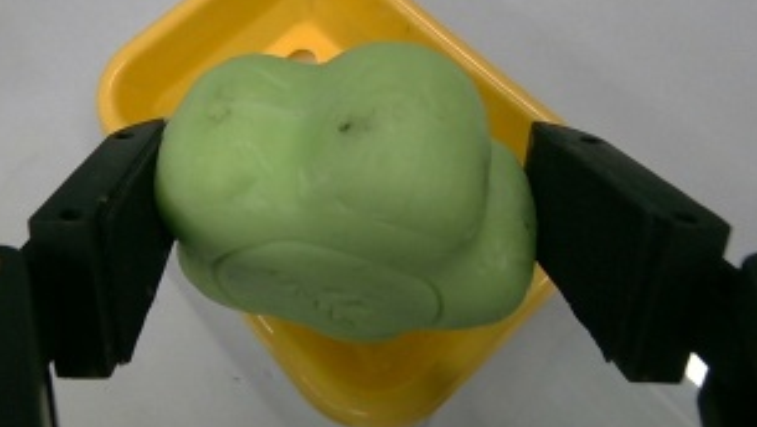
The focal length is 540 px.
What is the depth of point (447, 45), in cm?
15.1
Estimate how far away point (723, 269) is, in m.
0.066
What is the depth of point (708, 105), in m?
0.171
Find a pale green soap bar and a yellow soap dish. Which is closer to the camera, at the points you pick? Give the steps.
Pale green soap bar: at (348, 194), depth: about 6.8 cm
Yellow soap dish: at (187, 45), depth: about 17.4 cm
Comparison: 6.8 < 17.4
Closer to the camera: pale green soap bar
